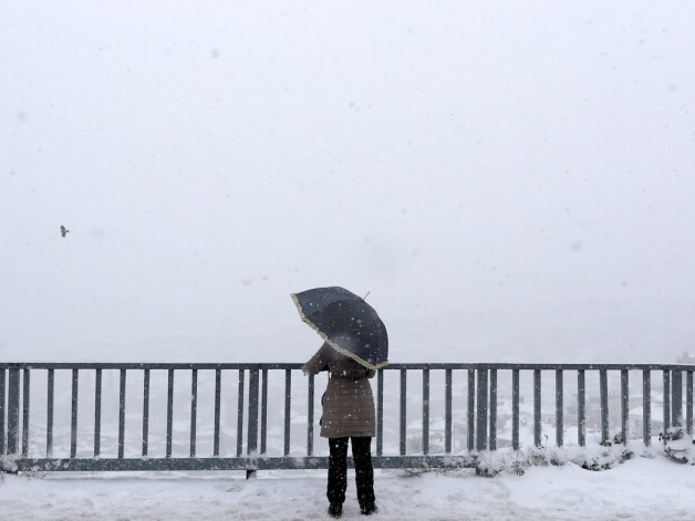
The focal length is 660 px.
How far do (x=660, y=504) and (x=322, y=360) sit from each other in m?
3.55

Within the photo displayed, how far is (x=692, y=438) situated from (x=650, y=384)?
727 millimetres

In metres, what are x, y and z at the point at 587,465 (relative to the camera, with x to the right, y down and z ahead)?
(2.67, 2.29, 7.38)

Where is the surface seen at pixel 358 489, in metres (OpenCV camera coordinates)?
(0.10, 2.09, 6.00)

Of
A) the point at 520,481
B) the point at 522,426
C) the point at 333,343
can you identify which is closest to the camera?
the point at 333,343

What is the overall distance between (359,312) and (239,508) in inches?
87.0

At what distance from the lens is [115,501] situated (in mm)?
6336

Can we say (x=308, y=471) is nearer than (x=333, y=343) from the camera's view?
No

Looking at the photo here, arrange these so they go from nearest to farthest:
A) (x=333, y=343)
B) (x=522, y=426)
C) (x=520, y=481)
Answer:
(x=333, y=343)
(x=520, y=481)
(x=522, y=426)

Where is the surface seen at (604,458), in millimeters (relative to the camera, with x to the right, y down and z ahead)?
(2888, 2227, 7435)

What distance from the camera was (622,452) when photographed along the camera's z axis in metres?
7.60

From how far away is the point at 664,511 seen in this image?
615cm

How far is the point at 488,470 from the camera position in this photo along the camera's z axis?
23.7 feet

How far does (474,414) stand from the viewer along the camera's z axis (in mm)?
7514

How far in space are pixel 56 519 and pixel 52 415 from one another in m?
1.93

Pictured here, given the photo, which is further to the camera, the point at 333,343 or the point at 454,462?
the point at 454,462

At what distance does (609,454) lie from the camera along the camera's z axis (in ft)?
24.6

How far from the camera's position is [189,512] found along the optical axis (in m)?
6.06

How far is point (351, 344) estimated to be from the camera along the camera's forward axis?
5727mm

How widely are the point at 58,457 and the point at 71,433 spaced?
0.92 ft

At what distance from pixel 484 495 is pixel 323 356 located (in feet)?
7.52

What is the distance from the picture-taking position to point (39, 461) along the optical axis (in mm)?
6959

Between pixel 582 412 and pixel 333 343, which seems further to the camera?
pixel 582 412
